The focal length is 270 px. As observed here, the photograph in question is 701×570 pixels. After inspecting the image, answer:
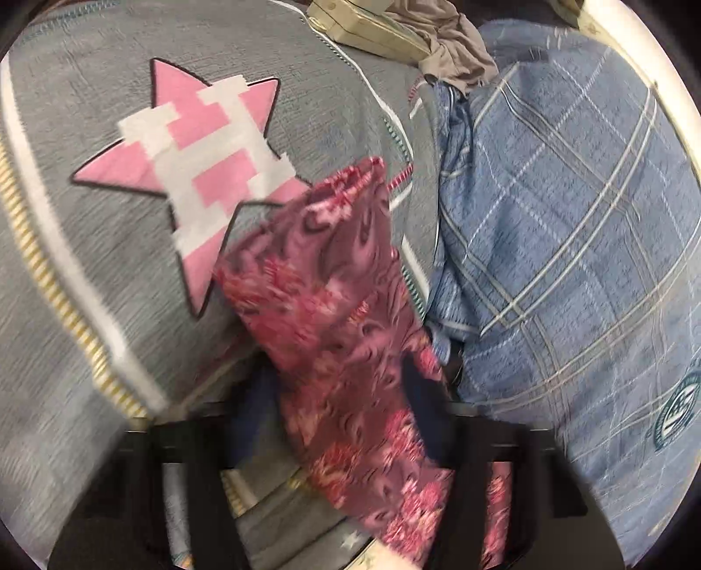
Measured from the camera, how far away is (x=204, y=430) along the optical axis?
0.187 feet

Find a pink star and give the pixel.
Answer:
[184,166]

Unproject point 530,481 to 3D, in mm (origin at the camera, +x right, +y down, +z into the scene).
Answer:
(47, 47, 41)

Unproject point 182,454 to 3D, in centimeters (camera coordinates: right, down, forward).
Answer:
(-3.8, 3.9, 4.7)

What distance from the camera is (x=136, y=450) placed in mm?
42

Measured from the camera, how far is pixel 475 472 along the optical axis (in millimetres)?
46

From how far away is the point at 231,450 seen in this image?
58 millimetres

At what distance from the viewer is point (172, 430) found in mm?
53

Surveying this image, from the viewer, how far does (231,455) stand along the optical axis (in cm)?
5.8

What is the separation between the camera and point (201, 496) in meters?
0.038

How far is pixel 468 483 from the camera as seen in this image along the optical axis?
1.70 inches

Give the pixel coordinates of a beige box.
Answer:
[363, 31]
